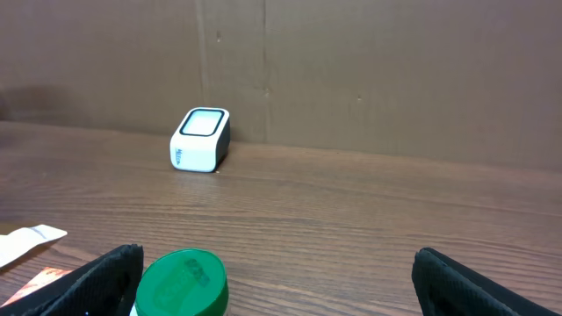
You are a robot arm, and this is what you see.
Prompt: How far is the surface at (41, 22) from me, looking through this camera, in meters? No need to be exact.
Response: 0.66

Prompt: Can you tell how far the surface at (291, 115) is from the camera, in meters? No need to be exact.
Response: 0.62

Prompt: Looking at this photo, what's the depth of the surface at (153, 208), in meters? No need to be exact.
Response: 0.43

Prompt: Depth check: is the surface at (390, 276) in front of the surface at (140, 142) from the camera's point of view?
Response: Yes

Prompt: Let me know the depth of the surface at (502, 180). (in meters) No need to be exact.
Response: 0.52

